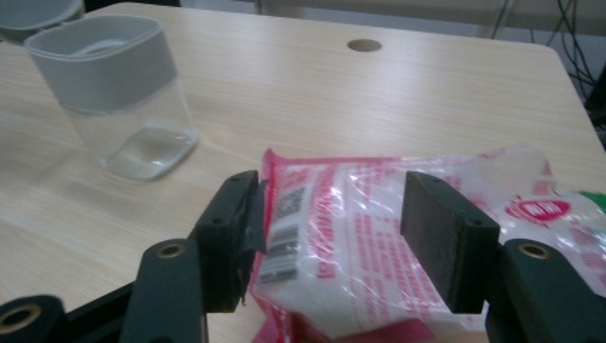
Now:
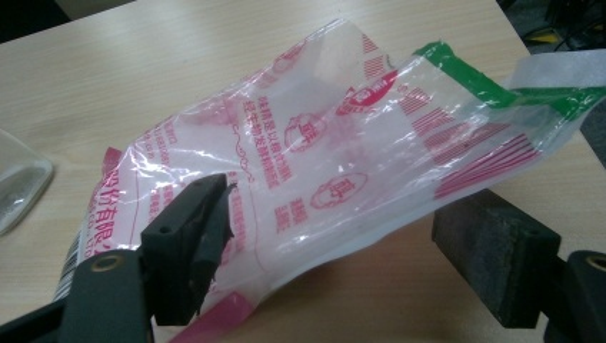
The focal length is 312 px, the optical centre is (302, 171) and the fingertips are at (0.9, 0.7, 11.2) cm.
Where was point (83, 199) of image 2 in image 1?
[221, 178]
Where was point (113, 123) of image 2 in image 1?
[250, 121]
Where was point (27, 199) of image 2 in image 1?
[175, 159]
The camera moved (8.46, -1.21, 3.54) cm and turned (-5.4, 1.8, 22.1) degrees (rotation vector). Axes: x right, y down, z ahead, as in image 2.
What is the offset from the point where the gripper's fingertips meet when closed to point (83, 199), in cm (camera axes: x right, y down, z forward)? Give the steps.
Same point in image 1: (221, 178)
Lens distortion: small
Without the rotation = (221, 178) rotated by (5.4, -1.8, -22.1) degrees = (214, 181)
Disparity in x = 214 - 83 = 131 px
Pixels from centre = 214 - 302 = -88 px
Depth = (focal length * move right - pixels from centre * move ahead) / disparity = (312 * 8.46 - (-88) * 3.54) / 131 = (2639.52 - (-311.52)) / 131 = 2951.04 / 131 = 22.5 cm
Right of the camera = (x - centre x) * depth / focal length = (83 - 302) * 22.5 / 312 = -15.8 cm
Down from the camera = (y - centre y) * depth / focal length = (199 - 171) * 22.5 / 312 = 2.0 cm
From the fingertips = (right, down, depth) - fingertips = (-15.8, 2.0, 22.5) - (0.9, 0.7, 11.2) = (-16.7, 1.3, 11.3) cm
Would the fingertips close on that exact spot? no
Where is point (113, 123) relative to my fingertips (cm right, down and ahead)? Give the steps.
Same point in image 1: (250, 121)
Lens distortion: small
Without the rotation = (250, 121) rotated by (5.4, -1.8, -22.1) degrees = (218, 116)
Disparity in x = 218 - 113 = 105 px
Pixels from centre = 218 - 302 = -84 px
Depth = (focal length * move right - pixels from centre * move ahead) / disparity = (312 * 8.46 - (-84) * 3.54) / 105 = (2639.52 - (-297.36)) / 105 = 2936.88 / 105 = 28.0 cm
Right of the camera = (x - centre x) * depth / focal length = (113 - 302) * 28.0 / 312 = -17.0 cm
Down from the camera = (y - centre y) * depth / focal length = (123 - 171) * 28.0 / 312 = -4.3 cm
From the fingertips = (right, down, depth) - fingertips = (-17.0, -4.3, 28.0) - (0.9, 0.7, 11.2) = (-17.9, -5.0, 16.8) cm
Would the fingertips close on that exact spot? no
